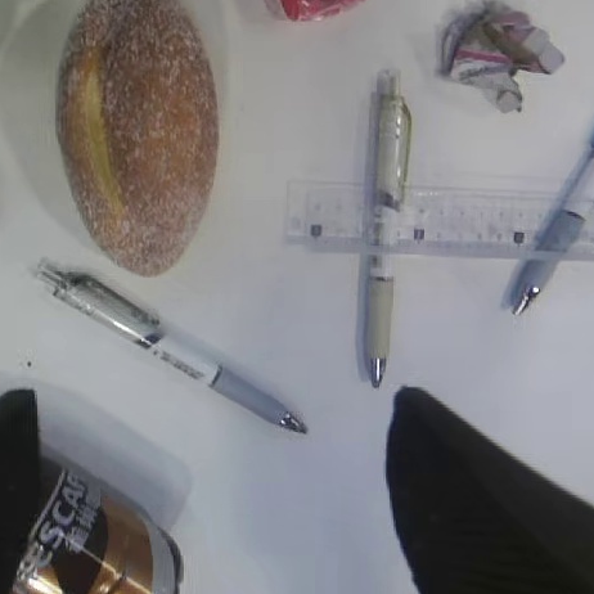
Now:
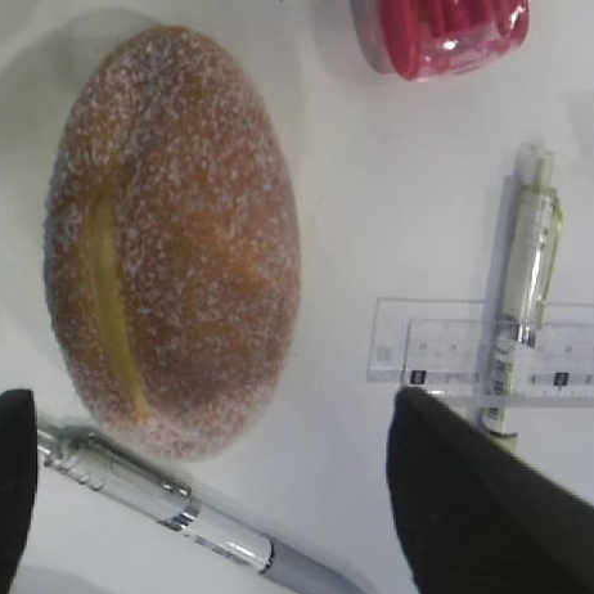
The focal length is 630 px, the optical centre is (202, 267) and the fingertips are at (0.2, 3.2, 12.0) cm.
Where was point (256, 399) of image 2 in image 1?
[191, 201]
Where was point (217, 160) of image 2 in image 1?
[161, 39]
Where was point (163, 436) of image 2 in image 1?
[134, 241]
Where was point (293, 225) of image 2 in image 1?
[209, 85]
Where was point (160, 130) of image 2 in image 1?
[126, 23]
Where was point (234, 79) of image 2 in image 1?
[172, 0]
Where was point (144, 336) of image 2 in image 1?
[119, 151]
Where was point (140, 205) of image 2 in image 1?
[114, 66]
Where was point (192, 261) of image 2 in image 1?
[146, 98]
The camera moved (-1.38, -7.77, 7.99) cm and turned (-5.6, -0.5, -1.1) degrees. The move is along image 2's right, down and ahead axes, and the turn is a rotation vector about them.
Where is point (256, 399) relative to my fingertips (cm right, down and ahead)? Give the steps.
In image 1: (191, 201)
Lens distortion: small
Corrected for the turn = (191, 201) rotated by (5.6, 0.5, 1.1) degrees = (198, 138)
Shift in y = 138 - 399 = -261 px
Pixels from centre = 138 - 267 = -129 px
Depth = (focal length * move down - pixels from centre * move ahead) / shift = (630 * (-7.77) - (-129) * 7.99) / (-261) = (-4895.1 - (-1030.71)) / (-261) = -3864.39 / (-261) = 14.8 cm
Right of the camera = (x - centre x) * depth / focal length = (256 - 202) * 14.8 / 630 = 1.3 cm
Down from the camera = (y - centre y) * depth / focal length = (399 - 267) * 14.8 / 630 = 3.1 cm
From the fingertips = (right, down, depth) - fingertips = (1.3, 3.1, 14.8) - (0.2, 3.2, 12.0) = (1.1, -0.1, 2.8) cm
Is that point where the fingertips would close? no
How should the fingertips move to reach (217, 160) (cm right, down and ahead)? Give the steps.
In image 1: (161, 39)
Lens distortion: small
Corrected for the turn = (161, 39) rotated by (5.6, 0.5, 1.1) degrees = (170, -34)
Shift in y = -34 - 160 = -194 px
Pixels from centre = -34 - 267 = -301 px
Depth = (focal length * move down - pixels from centre * move ahead) / shift = (630 * (-7.77) - (-301) * 7.99) / (-194) = (-4895.1 - (-2404.99)) / (-194) = -2490.11 / (-194) = 12.8 cm
Right of the camera = (x - centre x) * depth / focal length = (217 - 202) * 12.8 / 630 = 0.3 cm
Down from the camera = (y - centre y) * depth / focal length = (160 - 267) * 12.8 / 630 = -2.2 cm
From the fingertips = (right, down, depth) - fingertips = (0.3, -2.2, 12.8) - (0.2, 3.2, 12.0) = (0.1, -5.4, 0.8) cm
Is that point where the fingertips would close? no
